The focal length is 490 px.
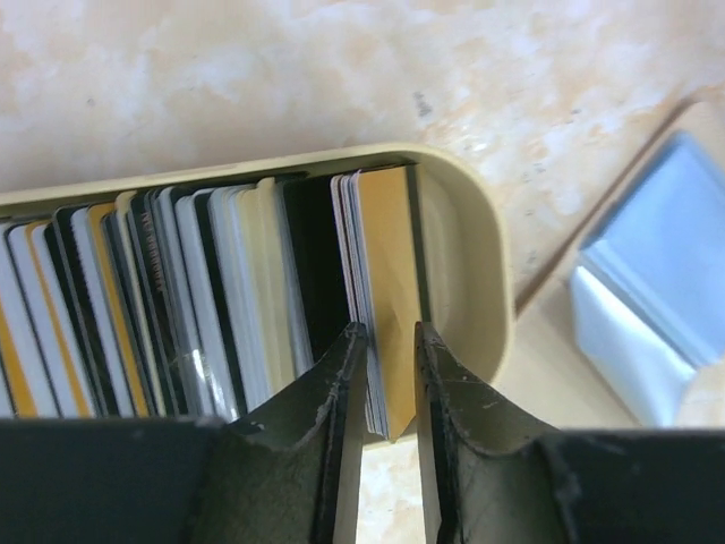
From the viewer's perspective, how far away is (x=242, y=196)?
0.494 ft

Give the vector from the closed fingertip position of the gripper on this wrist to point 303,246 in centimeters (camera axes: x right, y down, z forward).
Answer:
(-2.7, -2.7, 0.7)

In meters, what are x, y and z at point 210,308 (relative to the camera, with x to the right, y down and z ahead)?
(-0.048, 0.012, 0.157)

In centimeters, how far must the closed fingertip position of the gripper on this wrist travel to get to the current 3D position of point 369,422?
3.1

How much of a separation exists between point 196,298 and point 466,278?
0.099m

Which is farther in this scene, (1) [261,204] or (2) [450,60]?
(2) [450,60]

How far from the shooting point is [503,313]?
16.7 cm

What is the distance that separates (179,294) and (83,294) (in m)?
0.027

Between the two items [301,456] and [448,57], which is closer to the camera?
[301,456]

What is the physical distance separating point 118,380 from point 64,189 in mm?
60

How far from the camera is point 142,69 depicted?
0.172m

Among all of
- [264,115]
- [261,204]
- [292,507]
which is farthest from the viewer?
[264,115]

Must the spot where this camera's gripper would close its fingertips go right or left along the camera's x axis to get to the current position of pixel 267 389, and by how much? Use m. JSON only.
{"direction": "left", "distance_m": 0.040}

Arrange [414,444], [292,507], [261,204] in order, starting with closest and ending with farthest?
[292,507] < [261,204] < [414,444]

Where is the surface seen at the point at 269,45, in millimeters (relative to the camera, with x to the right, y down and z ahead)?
(-33, -81, 177)

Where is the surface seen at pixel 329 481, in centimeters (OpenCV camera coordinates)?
(-0.6, 4.0, 9.5)

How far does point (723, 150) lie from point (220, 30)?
22.4 cm

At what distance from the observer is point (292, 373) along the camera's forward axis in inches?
6.47

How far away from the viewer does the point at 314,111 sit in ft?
0.603

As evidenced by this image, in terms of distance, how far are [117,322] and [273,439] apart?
0.106 metres

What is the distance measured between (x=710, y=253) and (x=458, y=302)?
0.406 feet

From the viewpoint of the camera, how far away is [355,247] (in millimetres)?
147

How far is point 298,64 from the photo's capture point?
17.9 centimetres

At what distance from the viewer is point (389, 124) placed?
0.622ft

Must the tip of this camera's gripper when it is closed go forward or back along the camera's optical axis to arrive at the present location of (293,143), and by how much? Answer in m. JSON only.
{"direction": "forward", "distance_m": 0.036}

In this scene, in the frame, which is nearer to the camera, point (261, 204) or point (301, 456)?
point (301, 456)

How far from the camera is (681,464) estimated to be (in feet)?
0.100
